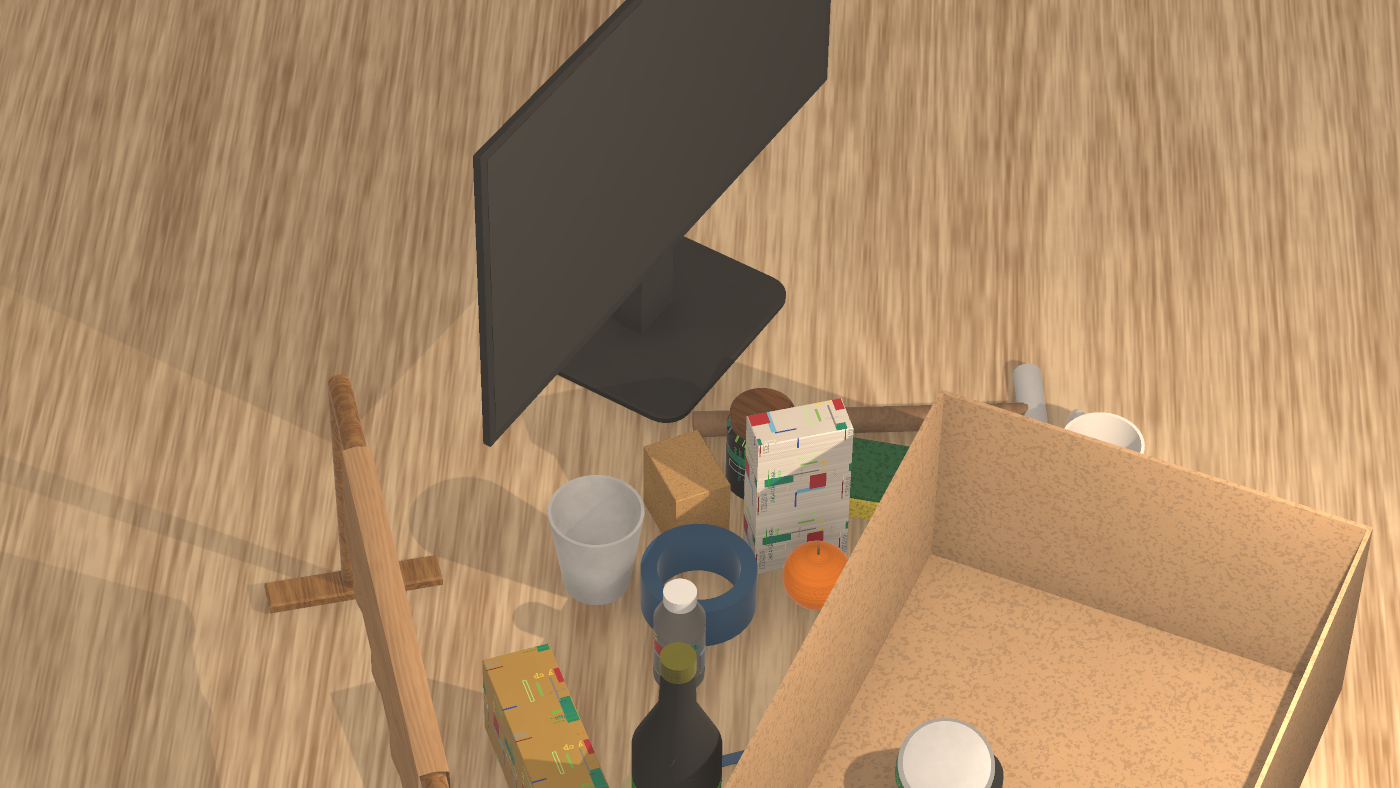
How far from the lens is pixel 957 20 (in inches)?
175.20

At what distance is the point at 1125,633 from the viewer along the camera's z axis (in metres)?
3.881

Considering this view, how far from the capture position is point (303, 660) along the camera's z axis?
385.1 centimetres

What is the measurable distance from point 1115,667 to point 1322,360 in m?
0.449

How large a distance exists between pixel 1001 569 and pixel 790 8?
58.6 cm

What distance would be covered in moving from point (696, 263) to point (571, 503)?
0.393m

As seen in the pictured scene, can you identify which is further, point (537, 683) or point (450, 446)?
point (450, 446)

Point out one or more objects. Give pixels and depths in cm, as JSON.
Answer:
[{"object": "bottle", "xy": [679, 624], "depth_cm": 377.0}]

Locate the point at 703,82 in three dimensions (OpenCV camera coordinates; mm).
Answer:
(3, -290, 3974)

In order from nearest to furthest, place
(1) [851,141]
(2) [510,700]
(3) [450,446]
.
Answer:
(2) [510,700], (3) [450,446], (1) [851,141]

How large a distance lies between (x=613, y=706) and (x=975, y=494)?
379 mm

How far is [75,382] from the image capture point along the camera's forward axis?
4082mm

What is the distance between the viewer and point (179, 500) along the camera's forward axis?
3981mm

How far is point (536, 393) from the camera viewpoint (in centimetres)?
393.6

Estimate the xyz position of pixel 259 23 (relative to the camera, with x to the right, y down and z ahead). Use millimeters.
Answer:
(-458, -385, 4433)

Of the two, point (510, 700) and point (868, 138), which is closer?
point (510, 700)

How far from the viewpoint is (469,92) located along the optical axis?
4366mm

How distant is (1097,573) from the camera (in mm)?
3866
